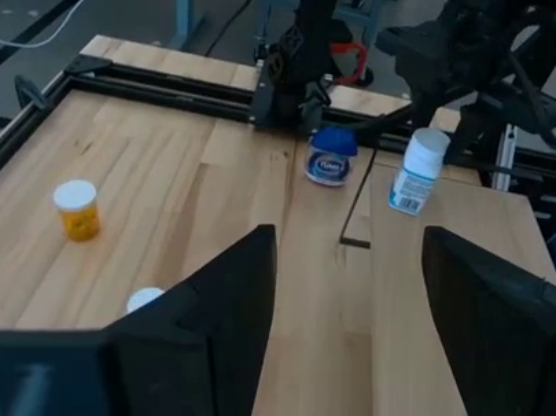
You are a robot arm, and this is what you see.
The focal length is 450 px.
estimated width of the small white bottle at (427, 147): 3.7 centimetres
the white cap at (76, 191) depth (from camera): 51.7 centimetres
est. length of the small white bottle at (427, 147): 9.2 centimetres
